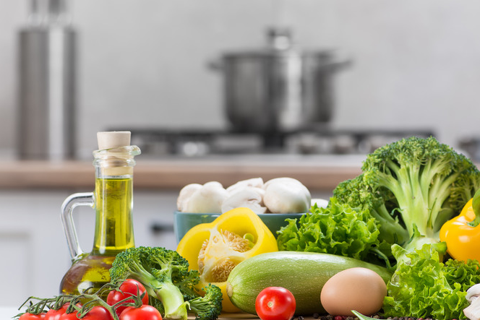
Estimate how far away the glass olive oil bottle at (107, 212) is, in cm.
142.6
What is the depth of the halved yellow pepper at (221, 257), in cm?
151.5
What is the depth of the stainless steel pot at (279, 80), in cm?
288.0
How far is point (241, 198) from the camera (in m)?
1.56
